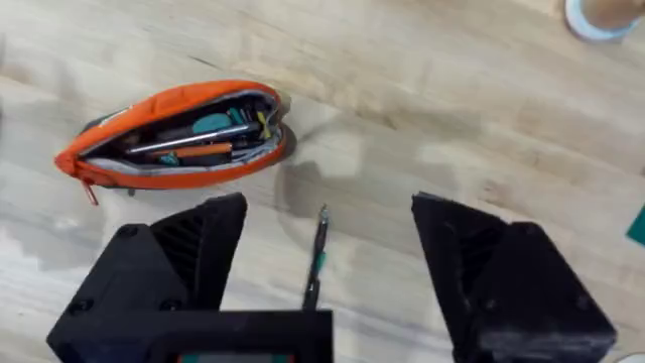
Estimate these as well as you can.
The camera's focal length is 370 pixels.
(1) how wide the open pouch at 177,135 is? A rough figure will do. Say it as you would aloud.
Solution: Four inches.
